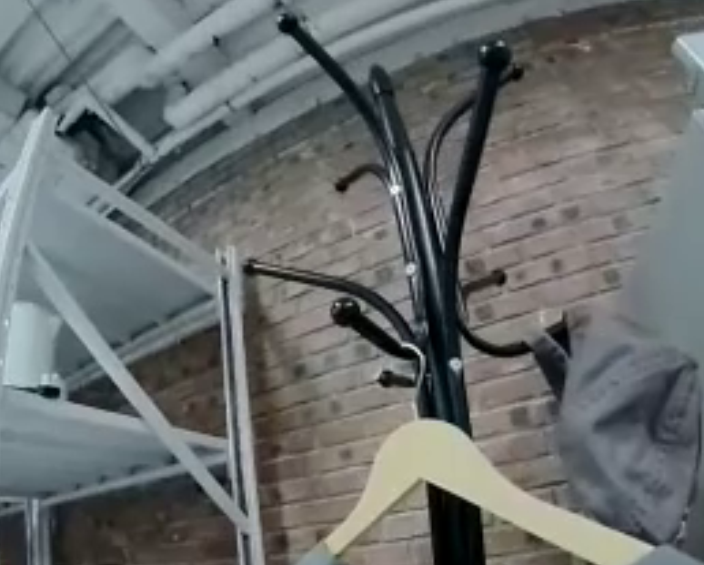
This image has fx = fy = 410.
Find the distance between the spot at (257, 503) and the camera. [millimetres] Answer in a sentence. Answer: Looking through the camera, the spot at (257, 503) is about 841 millimetres away.
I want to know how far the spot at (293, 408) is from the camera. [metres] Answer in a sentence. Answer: The spot at (293, 408) lies at roughly 1.018 metres from the camera.
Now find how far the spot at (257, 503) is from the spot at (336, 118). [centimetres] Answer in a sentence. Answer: The distance separating the spot at (336, 118) and the spot at (257, 503) is roughly 124.3 centimetres.
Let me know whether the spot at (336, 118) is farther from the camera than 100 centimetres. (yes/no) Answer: yes
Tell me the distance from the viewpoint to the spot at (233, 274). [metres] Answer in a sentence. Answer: From the viewpoint of this photo, the spot at (233, 274) is 1.193 metres away.
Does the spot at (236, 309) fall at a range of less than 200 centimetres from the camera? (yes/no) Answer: yes
